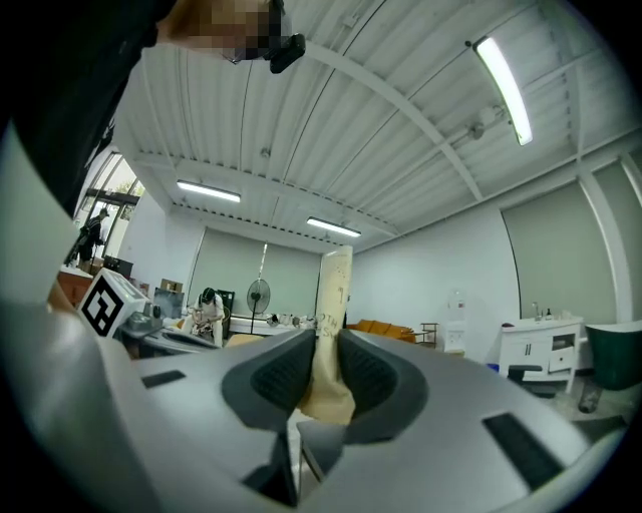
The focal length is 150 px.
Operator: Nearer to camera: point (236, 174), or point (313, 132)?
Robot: point (313, 132)
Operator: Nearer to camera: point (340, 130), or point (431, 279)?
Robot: point (340, 130)
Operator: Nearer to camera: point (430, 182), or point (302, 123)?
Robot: point (302, 123)
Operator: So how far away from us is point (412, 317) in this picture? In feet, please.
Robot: roughly 8.9 ft
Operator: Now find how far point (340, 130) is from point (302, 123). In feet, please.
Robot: roughly 1.5 ft
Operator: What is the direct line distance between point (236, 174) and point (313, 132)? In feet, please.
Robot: roughly 4.8 ft
